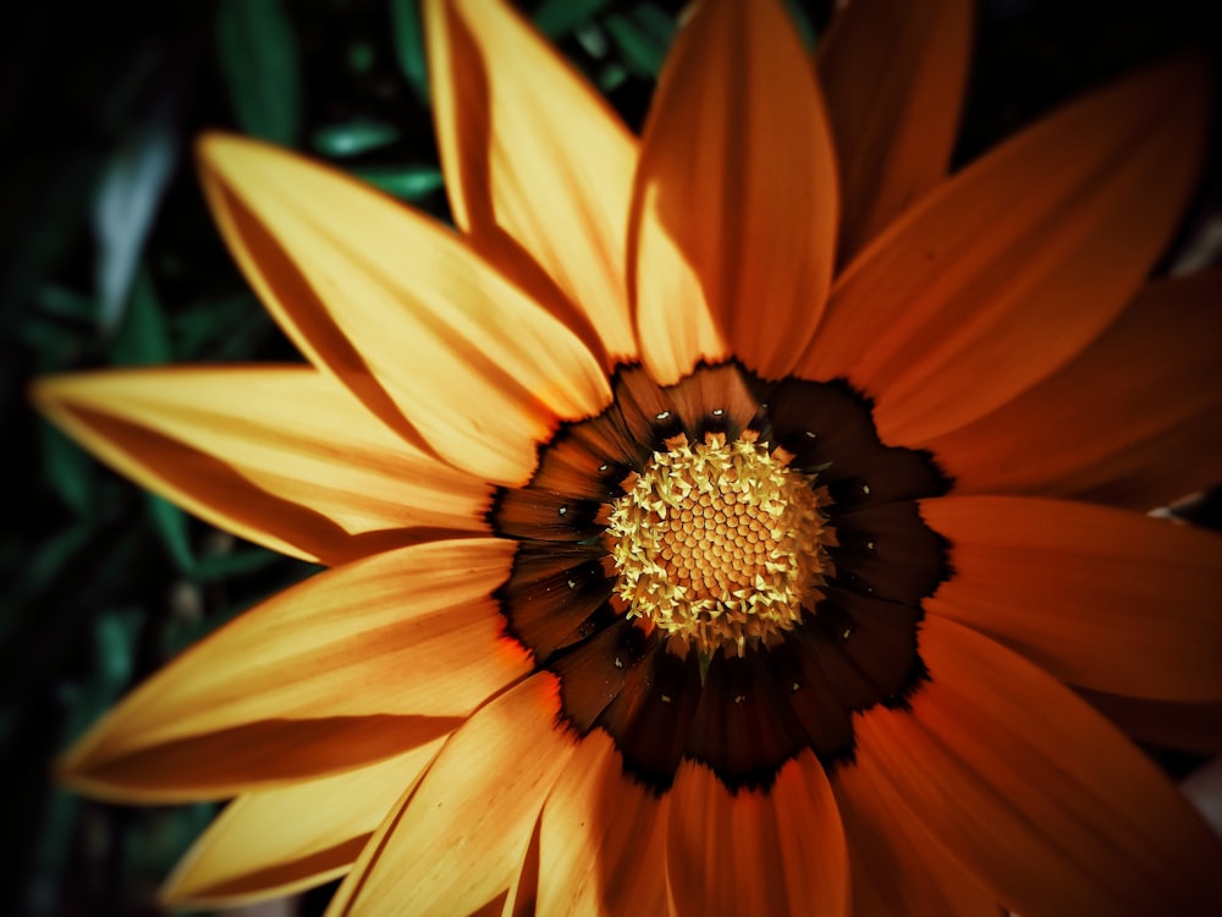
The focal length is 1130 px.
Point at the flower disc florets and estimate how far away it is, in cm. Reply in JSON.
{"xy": [719, 543], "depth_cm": 8.5}
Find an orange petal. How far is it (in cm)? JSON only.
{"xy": [315, 679], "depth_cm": 6.9}
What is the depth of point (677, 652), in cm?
9.1
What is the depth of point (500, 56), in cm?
5.6
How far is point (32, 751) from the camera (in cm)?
9.8
